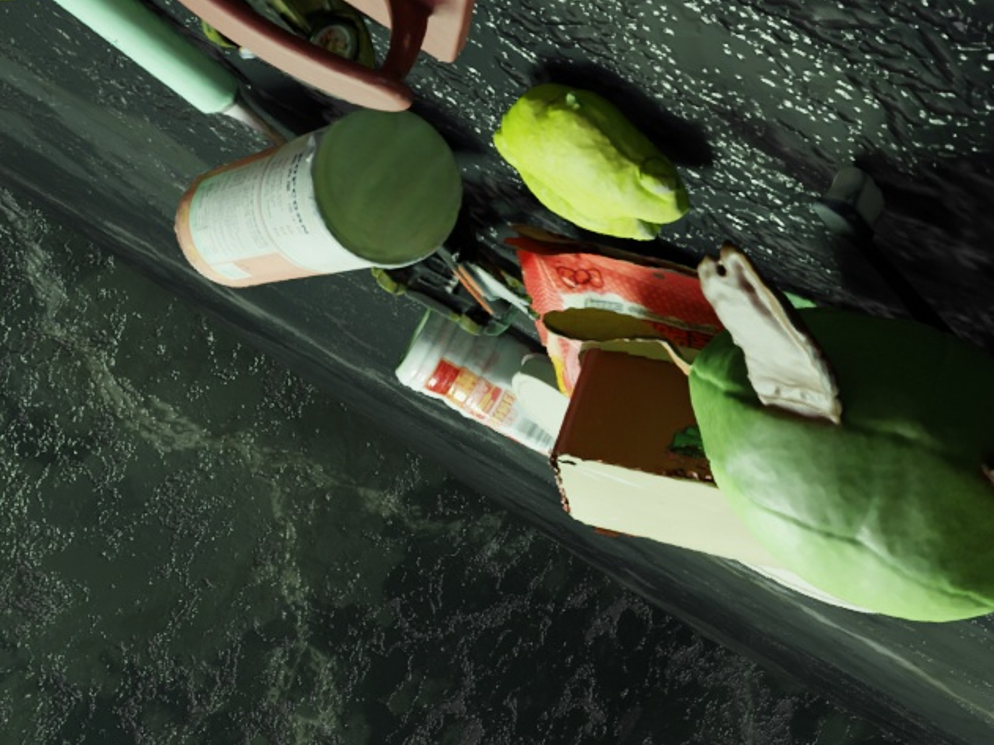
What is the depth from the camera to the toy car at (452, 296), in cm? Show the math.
Edges: (374, 268), (505, 332)
Actual size across the line of sight ≈ 8.2 cm
Size in the image = sqrt((505 - 374)^2 + (332 - 268)^2) = 146 px
Focal length ≈ 1450 px
Depth = focal length * actual size / size in the image = 1450 * 8.2 / 146 = 81.4 cm
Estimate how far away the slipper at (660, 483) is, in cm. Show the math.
Edges: (517, 376), (867, 611)
Actual size across the line of sight ≈ 25.2 cm
Size in the image = sqrt((867 - 517)^2 + (611 - 376)^2) = 422 px
Depth = focal length * actual size / size in the image = 1450 * 25.2 / 422 = 86.6 cm
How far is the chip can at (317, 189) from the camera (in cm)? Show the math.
Edges: (174, 223), (462, 185)
Actual size across the line of sight ≈ 14.5 cm
Size in the image = sqrt((462 - 174)^2 + (223 - 185)^2) = 290 px
Depth = focal length * actual size / size in the image = 1450 * 14.5 / 290 = 72.5 cm
